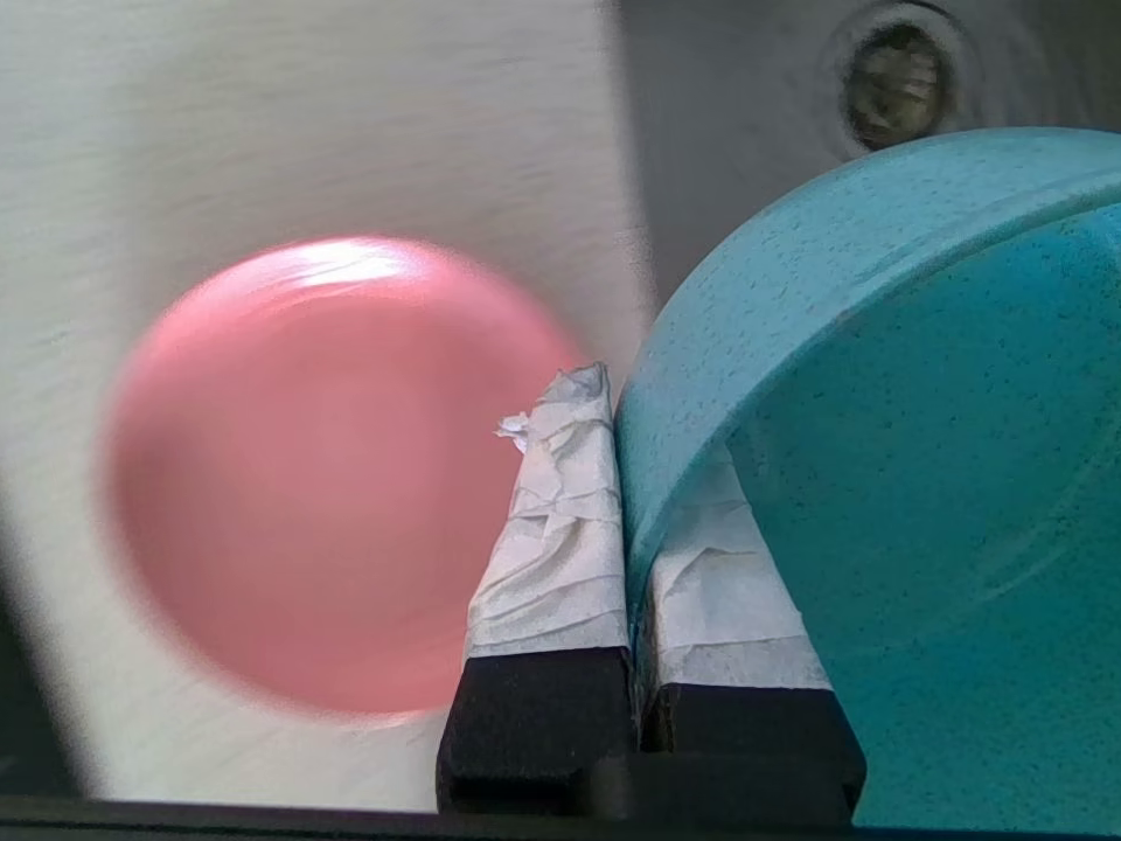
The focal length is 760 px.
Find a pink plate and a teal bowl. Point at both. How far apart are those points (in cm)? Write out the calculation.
Pink plate: pixel (311, 468), depth ≈ 31.9 cm
Teal bowl: pixel (1017, 591), depth ≈ 17.4 cm
Difference in the image plane ≈ 20.8 cm
Depth difference = 31.9 - 17.4 = 14.5 cm
Distance = √(difference in the image plane² + depth difference²) = √(20.8² + 14.5²) = 25.4 cm
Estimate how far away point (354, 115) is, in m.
0.30
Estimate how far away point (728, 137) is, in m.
0.54
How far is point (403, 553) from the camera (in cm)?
33.1
